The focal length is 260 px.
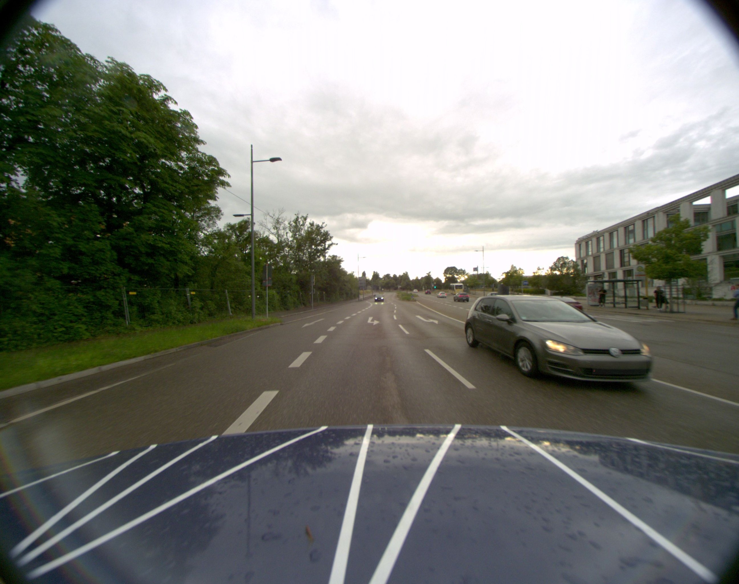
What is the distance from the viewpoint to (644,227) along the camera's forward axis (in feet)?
144

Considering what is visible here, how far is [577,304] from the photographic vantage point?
15.7 metres

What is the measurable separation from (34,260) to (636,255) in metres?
31.2

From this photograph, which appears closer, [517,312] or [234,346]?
[517,312]

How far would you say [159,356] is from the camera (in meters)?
7.50

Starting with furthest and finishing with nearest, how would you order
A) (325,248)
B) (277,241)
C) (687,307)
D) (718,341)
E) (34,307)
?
1. (325,248)
2. (277,241)
3. (687,307)
4. (718,341)
5. (34,307)

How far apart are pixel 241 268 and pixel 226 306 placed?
3.09 m

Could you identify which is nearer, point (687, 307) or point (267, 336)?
point (267, 336)

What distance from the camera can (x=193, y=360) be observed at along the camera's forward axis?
7473 millimetres

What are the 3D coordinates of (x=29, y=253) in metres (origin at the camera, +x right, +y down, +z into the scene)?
(-11.06, -1.35, 8.41)

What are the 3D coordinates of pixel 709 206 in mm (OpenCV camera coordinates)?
(42828, -11171, 32804)

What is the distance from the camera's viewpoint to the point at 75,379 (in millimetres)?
5484

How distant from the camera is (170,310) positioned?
1332 centimetres

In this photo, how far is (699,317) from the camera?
1577 centimetres

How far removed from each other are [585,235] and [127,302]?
260 feet

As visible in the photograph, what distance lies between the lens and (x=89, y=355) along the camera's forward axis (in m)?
6.43

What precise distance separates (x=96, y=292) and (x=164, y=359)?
6334mm

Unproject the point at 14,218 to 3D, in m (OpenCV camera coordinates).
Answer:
(-11.17, -2.39, 8.13)

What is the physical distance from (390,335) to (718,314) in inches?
904

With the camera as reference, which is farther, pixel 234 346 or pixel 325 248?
pixel 325 248

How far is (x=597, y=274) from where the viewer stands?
2177 inches

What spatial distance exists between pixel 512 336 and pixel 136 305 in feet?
51.2

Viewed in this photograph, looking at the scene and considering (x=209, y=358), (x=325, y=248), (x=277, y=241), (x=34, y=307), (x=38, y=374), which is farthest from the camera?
(x=325, y=248)
